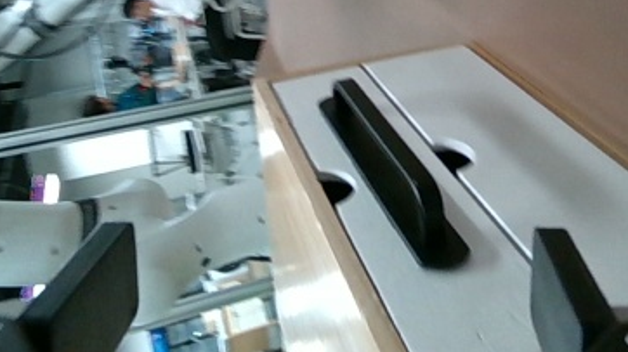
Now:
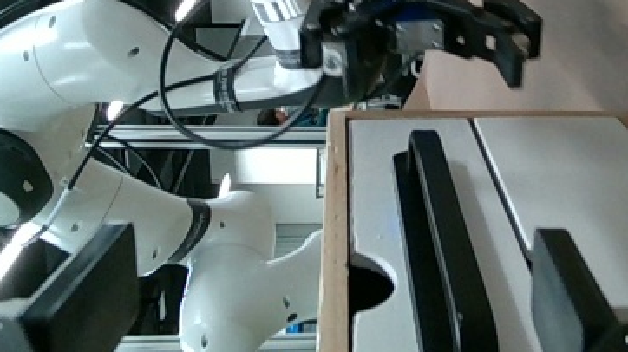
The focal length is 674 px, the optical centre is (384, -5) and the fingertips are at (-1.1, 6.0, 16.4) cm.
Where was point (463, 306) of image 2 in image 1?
[414, 176]
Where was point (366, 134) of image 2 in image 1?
[289, 91]
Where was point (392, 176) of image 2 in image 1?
[323, 116]
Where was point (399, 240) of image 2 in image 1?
[346, 156]
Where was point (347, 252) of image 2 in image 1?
[314, 172]
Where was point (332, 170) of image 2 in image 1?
[277, 122]
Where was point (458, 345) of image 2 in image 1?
[418, 197]
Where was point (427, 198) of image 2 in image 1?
[366, 122]
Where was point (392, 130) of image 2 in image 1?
[308, 85]
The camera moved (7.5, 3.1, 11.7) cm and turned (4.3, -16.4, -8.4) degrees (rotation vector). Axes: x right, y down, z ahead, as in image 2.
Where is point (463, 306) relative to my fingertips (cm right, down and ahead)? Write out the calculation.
In image 1: (414, 176)
Lens distortion: small
Without the rotation = (414, 176) rotated by (-4.3, 16.4, 8.4) degrees = (584, 260)
Parallax in x = 584 - 463 = 121 px
Pixels from centre = 584 - 384 = 200 px
Depth = (focal length * move right - pixels from centre * move ahead) / parallax = (674 * 7.5 - 200 * 11.7) / 121 = (5055 - 2340) / 121 = 2715 / 121 = 22.4 cm
Right of the camera = (x - centre x) * depth / focal length = (463 - 384) * 22.4 / 674 = 2.6 cm
Down from the camera = (y - centre y) * depth / focal length = (306 - (-5)) * 22.4 / 674 = 10.3 cm
Offset = (right, down, depth) - fingertips = (2.6, 10.3, 22.4) - (-1.1, 6.0, 16.4) = (3.7, 4.3, 6.0) cm
If I closed now, would that point be between the fingertips? no
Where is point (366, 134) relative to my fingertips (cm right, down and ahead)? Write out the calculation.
In image 1: (289, 91)
Lens distortion: small
Without the rotation = (289, 91) rotated by (-4.3, 16.4, 8.4) degrees = (466, 142)
Parallax in x = 466 - 366 = 100 px
Pixels from centre = 466 - 384 = 82 px
Depth = (focal length * move right - pixels from centre * move ahead) / parallax = (674 * 7.5 - 82 * 11.7) / 100 = (5055 - 959.4) / 100 = 4095.6 / 100 = 41.0 cm
Right of the camera = (x - centre x) * depth / focal length = (366 - 384) * 41.0 / 674 = -1.1 cm
Down from the camera = (y - centre y) * depth / focal length = (134 - (-5)) * 41.0 / 674 = 8.5 cm
Offset = (right, down, depth) - fingertips = (-1.1, 8.5, 41.0) - (-1.1, 6.0, 16.4) = (0.0, 2.5, 24.6) cm
If I closed now, would that point be between the fingertips? no
